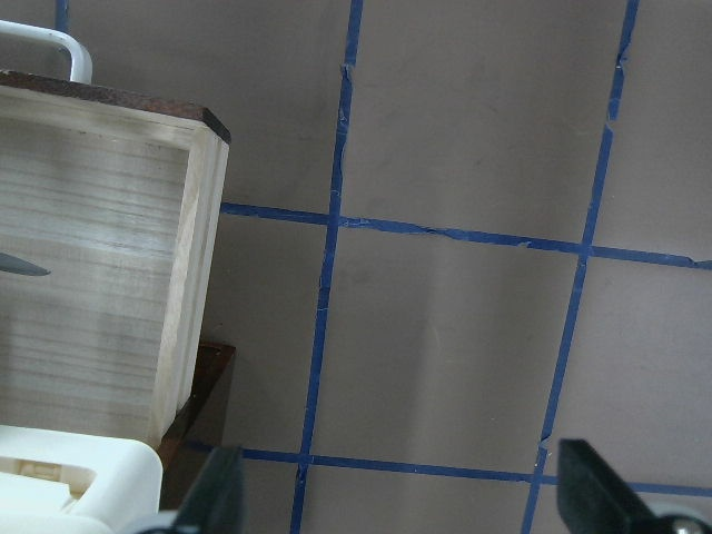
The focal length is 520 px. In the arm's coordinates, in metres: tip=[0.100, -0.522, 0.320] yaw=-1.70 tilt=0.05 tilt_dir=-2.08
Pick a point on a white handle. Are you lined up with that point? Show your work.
White handle: at (26, 32)
Going straight down, the gripper lands at: (357, 285)
Error right in the image ≈ -0.199 m
Error up in the image ≈ 0.182 m
Image right, in the arm's axes = (cos(yaw), sin(yaw)) = (cos(-1.70), sin(-1.70)) = (-0.129, -0.992)
Image up, in the arm's axes = (-sin(yaw), cos(yaw)) = (0.992, -0.129)
Move = error right × image right + error up × image up = -0.199 × (-0.129, -0.992) + 0.182 × (0.992, -0.129) = (0.206, 0.174) m
Goal = tip + move = (0.100, -0.522) + (0.206, 0.174) = (0.306, -0.348) m
Distance to move = √(0.206² + 0.174²) = 0.270 m
Lined up (within 0.02 m)? 0.270 ≥ 0.02, so no
